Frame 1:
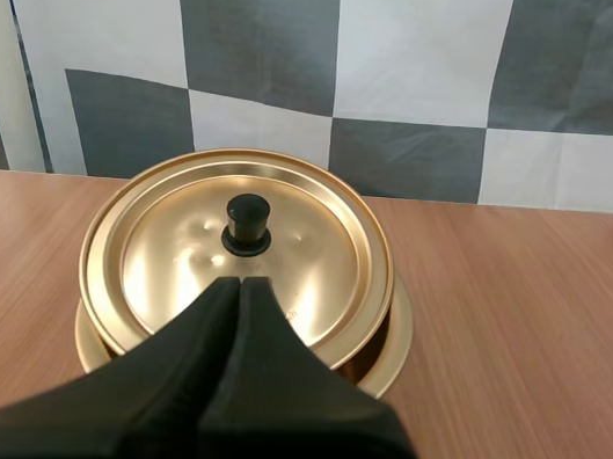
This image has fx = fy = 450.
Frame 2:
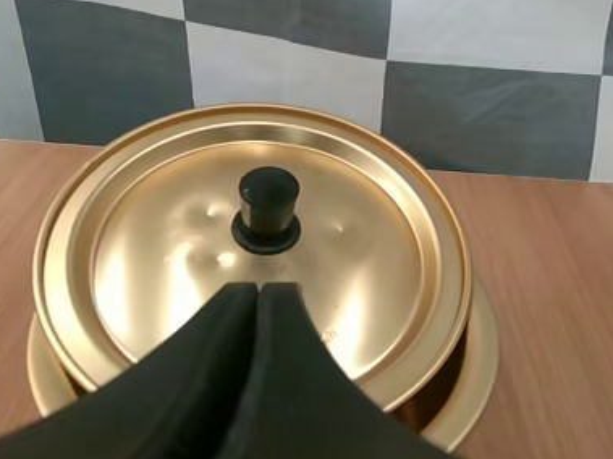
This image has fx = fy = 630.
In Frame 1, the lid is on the left.
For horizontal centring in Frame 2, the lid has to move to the right.
